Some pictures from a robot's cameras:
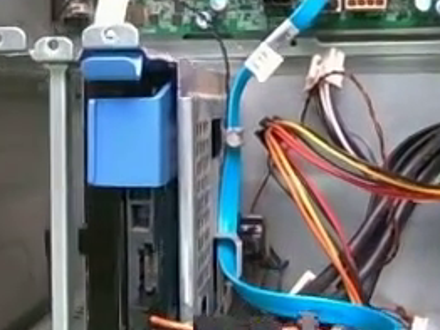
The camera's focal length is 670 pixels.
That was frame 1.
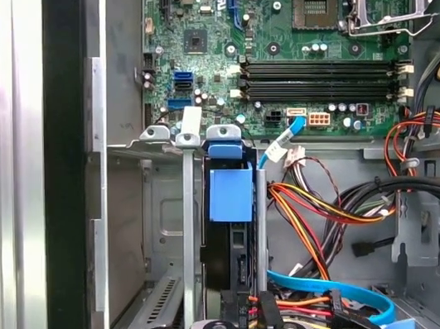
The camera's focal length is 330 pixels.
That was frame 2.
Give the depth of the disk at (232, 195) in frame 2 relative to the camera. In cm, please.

16.2 cm.

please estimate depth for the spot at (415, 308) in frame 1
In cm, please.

34.5 cm.

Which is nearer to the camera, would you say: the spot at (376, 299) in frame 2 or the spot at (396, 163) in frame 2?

The spot at (376, 299) in frame 2.

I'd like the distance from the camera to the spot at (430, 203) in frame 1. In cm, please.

33.6 cm.

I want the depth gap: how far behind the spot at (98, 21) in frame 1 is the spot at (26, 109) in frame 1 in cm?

4.7 cm.

